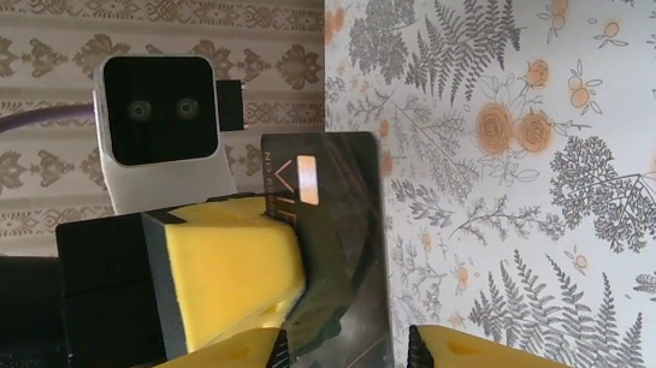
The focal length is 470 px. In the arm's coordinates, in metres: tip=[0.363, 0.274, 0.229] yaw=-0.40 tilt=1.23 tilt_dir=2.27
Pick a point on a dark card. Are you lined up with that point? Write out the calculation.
Dark card: at (334, 241)
Spot straight below the gripper: (389, 340)
Gap right in the picture ≈ -0.009 m
Gap up in the picture ≈ 0.020 m
Picture right, in the arm's axes = (cos(yaw), sin(yaw)) = (cos(-0.40), sin(-0.40)) = (0.921, -0.389)
Picture up, in the arm's axes = (-sin(yaw), cos(yaw)) = (0.389, 0.921)
Move = gap right × picture right + gap up × picture up = -0.009 × (0.921, -0.389) + 0.020 × (0.389, 0.921) = (-0.001, 0.022) m
Goal = tip + move = (0.363, 0.274) + (-0.001, 0.022) = (0.362, 0.296) m
Distance to move = √((-0.001)² + 0.022²) = 0.022 m
Lined up (within 0.02 m)? 0.022 ≥ 0.02, so no
